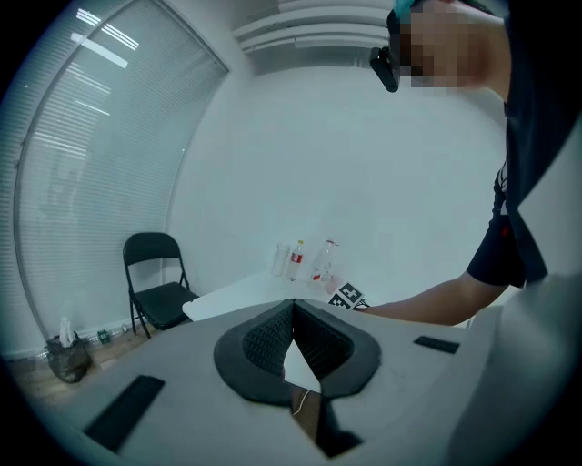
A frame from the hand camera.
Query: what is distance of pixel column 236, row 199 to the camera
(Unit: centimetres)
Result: 93 centimetres.
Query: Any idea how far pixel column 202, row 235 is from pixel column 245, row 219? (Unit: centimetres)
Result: 40 centimetres.
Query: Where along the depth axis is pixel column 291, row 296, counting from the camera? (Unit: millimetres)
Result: 606 millimetres.
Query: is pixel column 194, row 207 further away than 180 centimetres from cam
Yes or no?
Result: No.
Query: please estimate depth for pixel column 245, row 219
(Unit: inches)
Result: 36 inches.
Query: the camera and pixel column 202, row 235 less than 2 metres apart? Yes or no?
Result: Yes.
